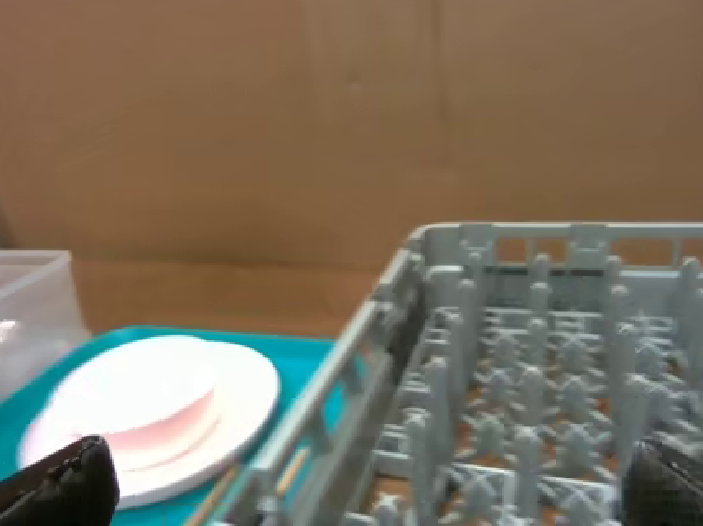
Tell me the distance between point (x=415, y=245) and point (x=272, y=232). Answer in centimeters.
Around 29.6 cm, point to point.
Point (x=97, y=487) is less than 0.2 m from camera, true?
Yes.
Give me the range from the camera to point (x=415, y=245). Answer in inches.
18.3 in, roughly.
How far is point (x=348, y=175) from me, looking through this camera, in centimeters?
Roughly 63.4 cm from the viewpoint.
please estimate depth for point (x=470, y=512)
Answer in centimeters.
Roughly 29.4 cm from the viewpoint.
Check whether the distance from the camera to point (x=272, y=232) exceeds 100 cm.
No.
